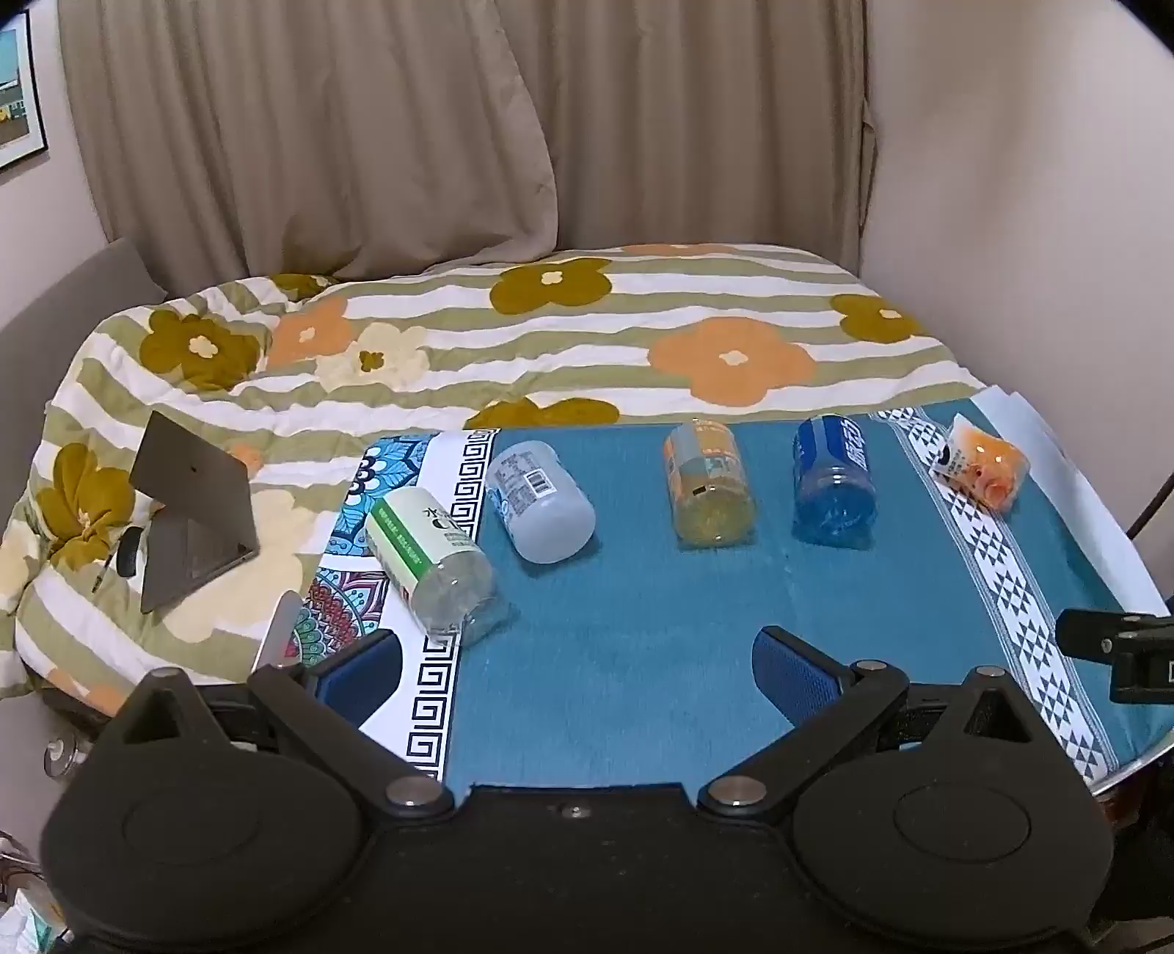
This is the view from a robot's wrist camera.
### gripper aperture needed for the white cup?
Looks like 2.2 inches.

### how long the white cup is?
It comes to about 3.6 inches.

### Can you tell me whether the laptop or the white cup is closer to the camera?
Looks like the white cup.

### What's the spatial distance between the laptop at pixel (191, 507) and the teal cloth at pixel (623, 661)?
Looks like 24.5 inches.

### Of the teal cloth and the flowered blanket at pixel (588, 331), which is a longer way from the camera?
The flowered blanket lies farther out.

